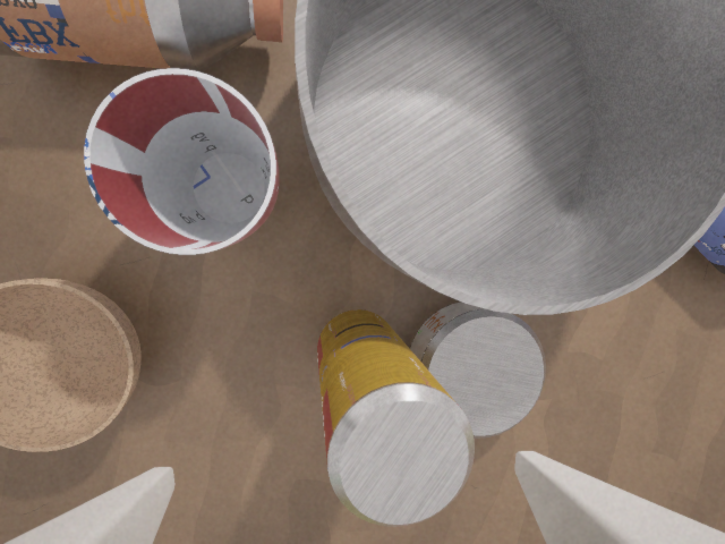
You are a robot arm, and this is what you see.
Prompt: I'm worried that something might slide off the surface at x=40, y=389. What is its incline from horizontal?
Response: about 39 deg

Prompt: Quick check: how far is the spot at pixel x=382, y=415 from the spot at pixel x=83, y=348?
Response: about 0.204 m

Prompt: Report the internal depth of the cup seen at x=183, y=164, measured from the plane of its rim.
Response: about 0.091 m

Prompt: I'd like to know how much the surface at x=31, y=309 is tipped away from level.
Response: about 42 deg

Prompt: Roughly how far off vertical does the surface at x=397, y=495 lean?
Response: about 90 deg

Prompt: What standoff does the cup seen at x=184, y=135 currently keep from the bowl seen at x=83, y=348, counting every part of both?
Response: about 0.055 m

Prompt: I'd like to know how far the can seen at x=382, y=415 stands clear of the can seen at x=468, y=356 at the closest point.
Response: about 0.010 m

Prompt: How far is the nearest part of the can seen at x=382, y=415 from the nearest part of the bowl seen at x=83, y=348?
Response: about 0.098 m

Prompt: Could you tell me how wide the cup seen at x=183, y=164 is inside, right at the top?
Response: about 0.066 m

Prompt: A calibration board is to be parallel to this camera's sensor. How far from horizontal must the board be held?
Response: about 10 deg

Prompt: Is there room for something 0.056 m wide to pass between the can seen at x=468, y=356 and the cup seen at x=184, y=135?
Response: yes

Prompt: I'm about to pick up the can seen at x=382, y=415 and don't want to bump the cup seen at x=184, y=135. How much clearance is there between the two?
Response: about 0.069 m

